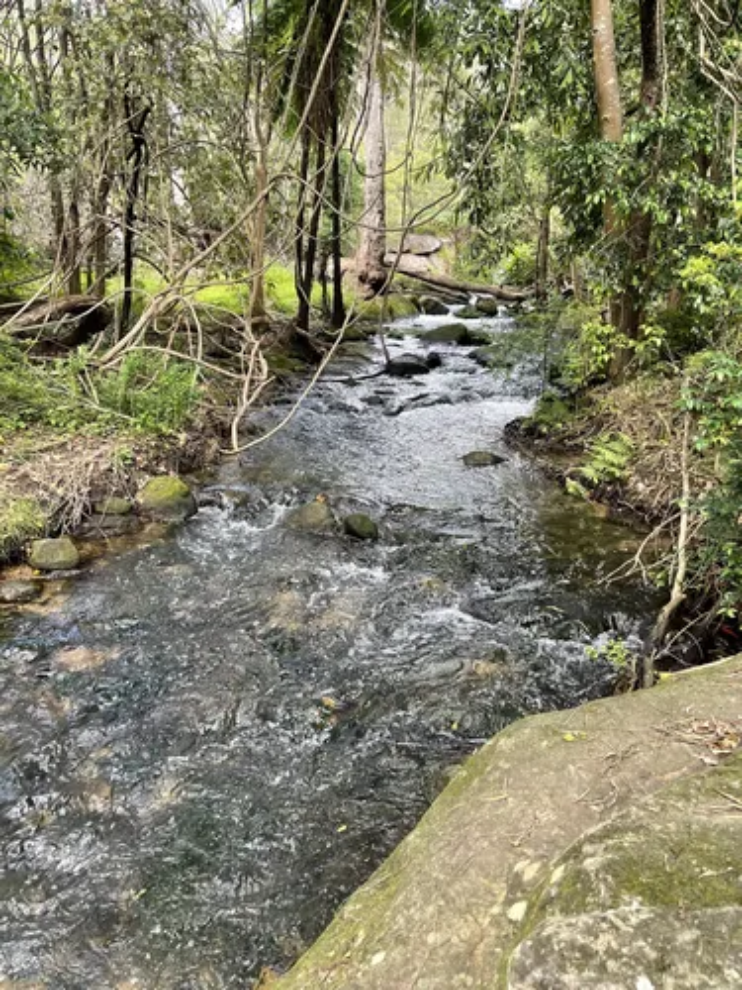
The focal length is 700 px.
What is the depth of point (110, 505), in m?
6.004
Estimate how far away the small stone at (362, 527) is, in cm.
606.6
